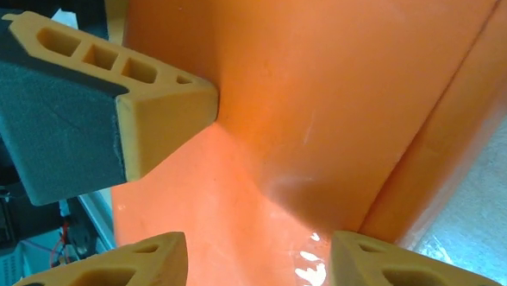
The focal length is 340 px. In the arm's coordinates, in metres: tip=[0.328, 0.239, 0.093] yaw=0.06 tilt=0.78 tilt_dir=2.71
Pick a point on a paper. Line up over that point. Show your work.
Paper: at (329, 48)
Going straight down, the gripper lands at: (289, 231)
Error right in the image ≈ 0.014 m
Error up in the image ≈ 0.053 m
Image right, in the arm's axes = (cos(yaw), sin(yaw)) = (cos(0.06), sin(0.06)) = (0.998, 0.060)
Image up, in the arm's axes = (-sin(yaw), cos(yaw)) = (-0.060, 0.998)
Move = error right × image right + error up × image up = 0.014 × (0.998, 0.060) + 0.053 × (-0.060, 0.998) = (0.011, 0.054) m
New position = tip + move = (0.328, 0.239) + (0.011, 0.054) = (0.339, 0.293) m
Length of the move = √(0.011² + 0.054²) = 0.055 m
Lined up to begin with (within 0.02 m)? 0.055 ≥ 0.02, so no
